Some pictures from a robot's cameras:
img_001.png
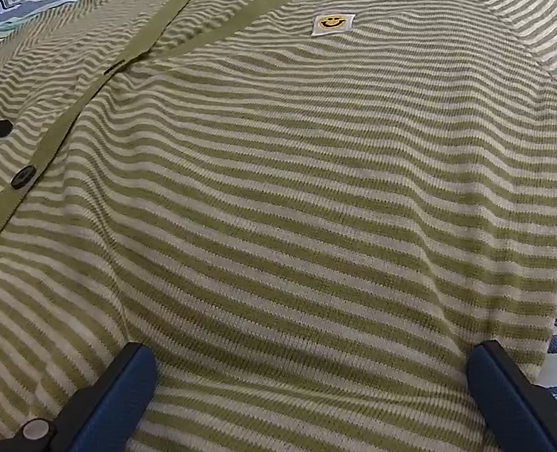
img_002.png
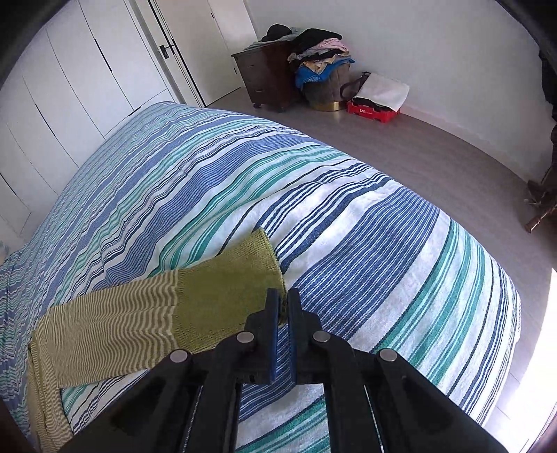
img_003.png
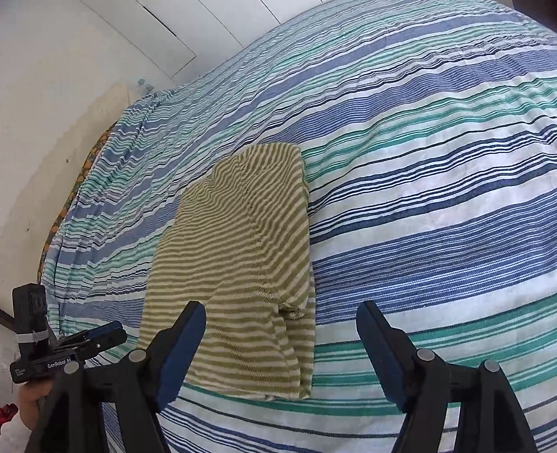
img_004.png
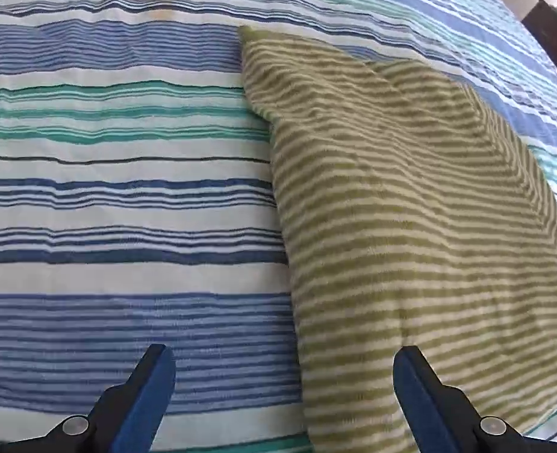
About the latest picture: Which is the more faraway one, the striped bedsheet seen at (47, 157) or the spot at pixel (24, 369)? The striped bedsheet seen at (47, 157) is further.
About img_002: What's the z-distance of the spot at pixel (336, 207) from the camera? It's 17.8cm away.
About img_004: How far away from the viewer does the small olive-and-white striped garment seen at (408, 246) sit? Somewhere near 16.8cm.
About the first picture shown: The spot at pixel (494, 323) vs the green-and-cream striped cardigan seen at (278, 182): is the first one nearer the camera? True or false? True.
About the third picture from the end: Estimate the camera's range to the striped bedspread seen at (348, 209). The depth is 17.4cm.
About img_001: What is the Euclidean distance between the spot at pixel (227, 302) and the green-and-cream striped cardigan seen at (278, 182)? Best guess: 4.4cm.
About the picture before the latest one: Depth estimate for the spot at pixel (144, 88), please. Roughly 176.0cm from the viewpoint.
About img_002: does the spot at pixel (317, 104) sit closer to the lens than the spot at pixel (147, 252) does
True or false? False.
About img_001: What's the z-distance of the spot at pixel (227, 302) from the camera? Approximately 10.9cm.
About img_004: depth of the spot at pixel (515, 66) The depth is 50.5cm.
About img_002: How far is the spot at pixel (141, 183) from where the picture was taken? It's roughly 34.3cm from the lens.
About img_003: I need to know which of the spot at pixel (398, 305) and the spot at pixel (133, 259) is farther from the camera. Looks like the spot at pixel (133, 259).
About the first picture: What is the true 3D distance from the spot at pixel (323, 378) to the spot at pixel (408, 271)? Straight line: 3.8cm.
